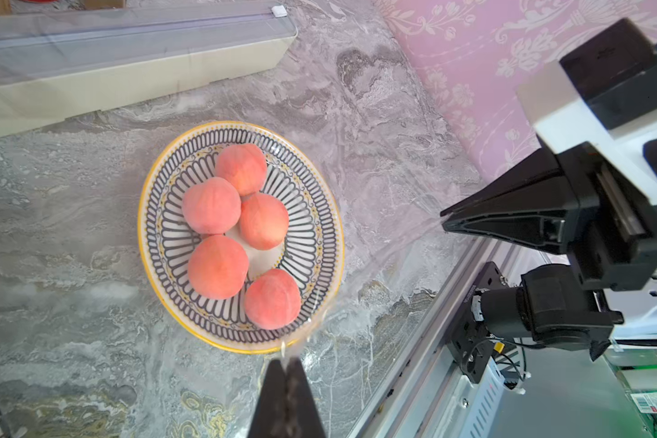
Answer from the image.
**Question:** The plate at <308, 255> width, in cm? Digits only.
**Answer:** 19.9

